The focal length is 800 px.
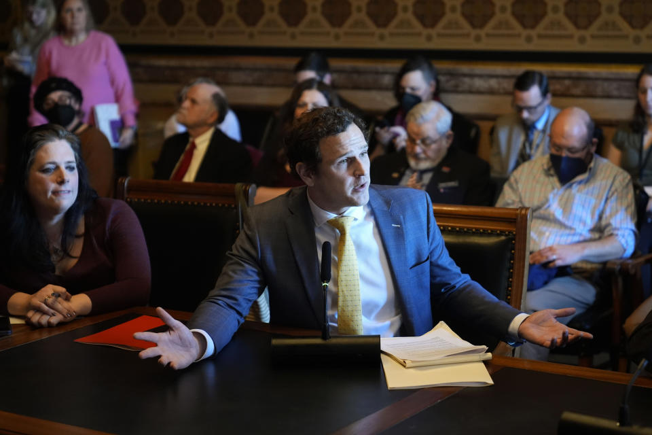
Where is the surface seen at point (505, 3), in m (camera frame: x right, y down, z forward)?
(1.17, -1.40, 5.24)

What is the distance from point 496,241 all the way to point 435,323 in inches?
11.6

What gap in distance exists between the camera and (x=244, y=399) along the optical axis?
5.08 feet

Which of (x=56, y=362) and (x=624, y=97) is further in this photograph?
(x=624, y=97)

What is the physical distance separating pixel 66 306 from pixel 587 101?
378 centimetres

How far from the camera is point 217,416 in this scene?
1.47 metres

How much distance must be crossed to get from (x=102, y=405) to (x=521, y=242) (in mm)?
1261

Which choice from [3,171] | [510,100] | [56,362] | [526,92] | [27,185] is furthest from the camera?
[510,100]

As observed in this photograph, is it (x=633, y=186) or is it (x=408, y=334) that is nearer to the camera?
(x=408, y=334)

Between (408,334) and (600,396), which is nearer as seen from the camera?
(600,396)

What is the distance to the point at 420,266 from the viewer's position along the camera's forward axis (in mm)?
2156

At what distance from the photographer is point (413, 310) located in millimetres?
2129

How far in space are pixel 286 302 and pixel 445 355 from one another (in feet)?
1.78

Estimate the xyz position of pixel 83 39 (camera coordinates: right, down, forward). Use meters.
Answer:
(-1.67, -1.22, 5.52)

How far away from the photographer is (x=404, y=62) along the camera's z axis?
5551 mm

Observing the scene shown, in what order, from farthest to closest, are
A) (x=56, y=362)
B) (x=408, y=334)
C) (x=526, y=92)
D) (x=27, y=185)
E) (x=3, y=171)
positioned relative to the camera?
(x=526, y=92) → (x=3, y=171) → (x=27, y=185) → (x=408, y=334) → (x=56, y=362)

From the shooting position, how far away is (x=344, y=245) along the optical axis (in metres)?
2.12

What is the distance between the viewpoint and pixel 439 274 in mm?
2193

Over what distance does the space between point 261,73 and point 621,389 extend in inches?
184

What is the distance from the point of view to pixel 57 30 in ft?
18.9

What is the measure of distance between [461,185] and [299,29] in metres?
2.57

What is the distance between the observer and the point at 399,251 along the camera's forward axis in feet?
7.05

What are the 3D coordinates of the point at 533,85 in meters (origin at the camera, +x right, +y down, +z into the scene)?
(1.12, -0.71, 4.33)
